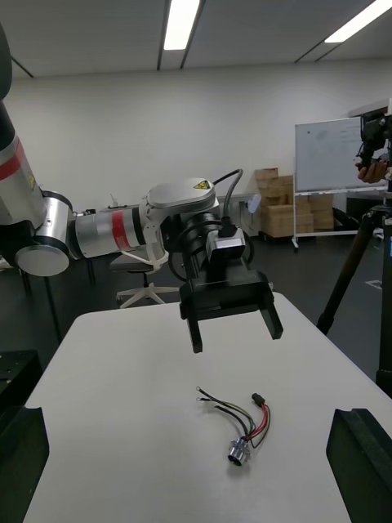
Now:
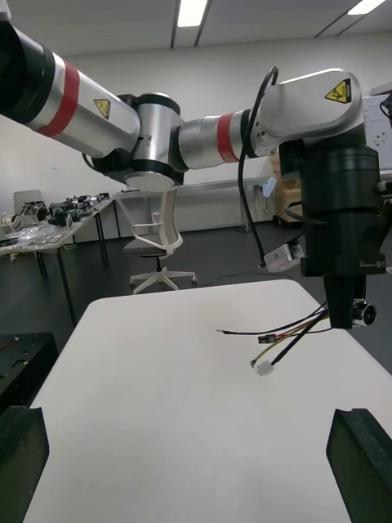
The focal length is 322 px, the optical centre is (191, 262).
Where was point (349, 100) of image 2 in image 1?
moved
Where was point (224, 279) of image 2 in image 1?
hidden
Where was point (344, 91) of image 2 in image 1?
moved
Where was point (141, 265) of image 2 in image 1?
[128, 281]
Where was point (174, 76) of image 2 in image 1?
[161, 96]
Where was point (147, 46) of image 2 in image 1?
[134, 68]
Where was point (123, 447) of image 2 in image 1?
[110, 458]
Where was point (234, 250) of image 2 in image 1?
hidden
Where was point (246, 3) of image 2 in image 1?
[229, 30]
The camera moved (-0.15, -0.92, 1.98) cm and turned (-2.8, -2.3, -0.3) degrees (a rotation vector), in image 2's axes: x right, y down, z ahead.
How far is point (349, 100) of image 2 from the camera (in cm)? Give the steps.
Same point in image 1: it moved, so can't triangulate
Depth: about 30.2 cm
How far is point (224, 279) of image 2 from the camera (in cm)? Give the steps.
Same point in image 1: hidden, so can't triangulate
Depth: about 326.2 cm
